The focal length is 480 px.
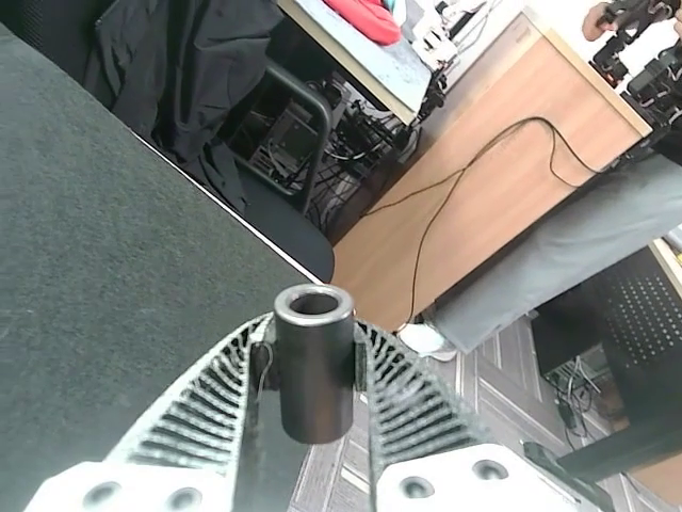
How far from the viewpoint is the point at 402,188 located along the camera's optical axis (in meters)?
1.325

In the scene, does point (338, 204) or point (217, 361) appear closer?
point (217, 361)

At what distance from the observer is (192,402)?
0.314 feet

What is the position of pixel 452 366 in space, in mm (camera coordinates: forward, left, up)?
(1890, -457, -460)

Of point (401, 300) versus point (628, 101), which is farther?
point (401, 300)

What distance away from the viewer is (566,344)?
2383 millimetres

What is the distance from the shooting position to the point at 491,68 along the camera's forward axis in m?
1.218

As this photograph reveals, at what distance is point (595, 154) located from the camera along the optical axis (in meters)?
1.190

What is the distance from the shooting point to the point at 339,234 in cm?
150.7

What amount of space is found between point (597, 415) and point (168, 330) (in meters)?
2.692

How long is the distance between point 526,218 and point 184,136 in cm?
96.5

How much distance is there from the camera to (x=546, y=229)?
57.25 inches

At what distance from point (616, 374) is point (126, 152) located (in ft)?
7.342

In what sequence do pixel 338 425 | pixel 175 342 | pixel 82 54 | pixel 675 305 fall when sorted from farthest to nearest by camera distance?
pixel 675 305, pixel 82 54, pixel 175 342, pixel 338 425

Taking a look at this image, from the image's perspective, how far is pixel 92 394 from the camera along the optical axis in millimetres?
217

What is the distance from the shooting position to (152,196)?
0.305 metres

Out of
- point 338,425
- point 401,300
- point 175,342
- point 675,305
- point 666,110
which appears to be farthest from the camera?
point 675,305

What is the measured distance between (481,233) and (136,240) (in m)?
1.204

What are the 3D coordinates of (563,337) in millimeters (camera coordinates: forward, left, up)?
(2430, -1140, -446)

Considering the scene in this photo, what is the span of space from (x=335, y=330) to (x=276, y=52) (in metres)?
0.826

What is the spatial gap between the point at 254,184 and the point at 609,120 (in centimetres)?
83.4

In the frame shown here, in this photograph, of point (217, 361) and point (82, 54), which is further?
point (82, 54)

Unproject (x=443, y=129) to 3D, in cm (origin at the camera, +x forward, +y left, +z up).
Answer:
(124.3, -27.9, 30.4)
